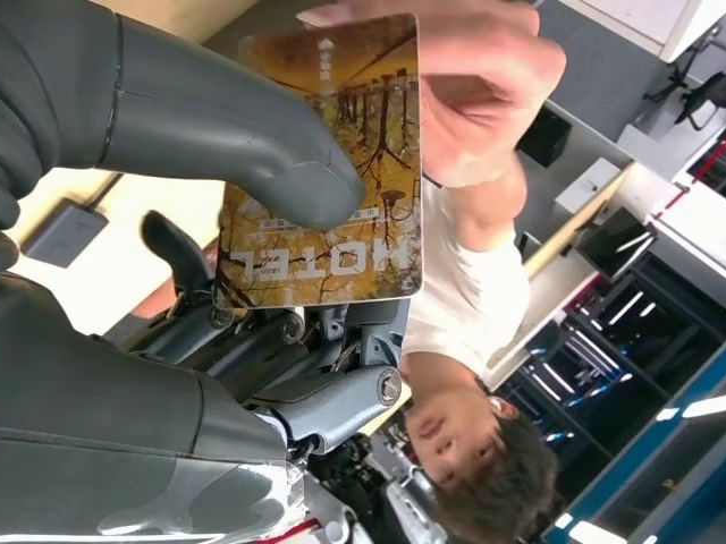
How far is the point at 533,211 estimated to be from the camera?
2.65 metres

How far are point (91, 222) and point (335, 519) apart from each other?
4.591ft

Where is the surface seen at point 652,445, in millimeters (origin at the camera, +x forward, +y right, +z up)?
(4142, 2465, -1483)

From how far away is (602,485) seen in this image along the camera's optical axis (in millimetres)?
4104

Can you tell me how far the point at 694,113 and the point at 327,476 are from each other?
4.16 meters

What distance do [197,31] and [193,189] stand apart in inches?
6.85

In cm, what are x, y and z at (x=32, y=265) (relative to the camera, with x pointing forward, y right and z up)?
(45.6, -31.5, 0.6)

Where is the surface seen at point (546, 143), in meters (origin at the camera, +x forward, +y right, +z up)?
(2.797, 1.041, 0.732)

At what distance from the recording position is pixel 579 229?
267.9 centimetres

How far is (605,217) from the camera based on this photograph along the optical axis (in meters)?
2.73

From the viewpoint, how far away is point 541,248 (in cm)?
248.8

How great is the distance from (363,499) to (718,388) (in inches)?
156.52

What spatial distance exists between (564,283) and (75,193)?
2679 millimetres

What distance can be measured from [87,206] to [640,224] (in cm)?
284.0

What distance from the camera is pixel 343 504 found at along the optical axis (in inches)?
63.00

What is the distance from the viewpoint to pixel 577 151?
2.71 metres

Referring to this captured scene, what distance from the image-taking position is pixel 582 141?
2.73 metres

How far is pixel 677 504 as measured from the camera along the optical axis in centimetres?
321.7
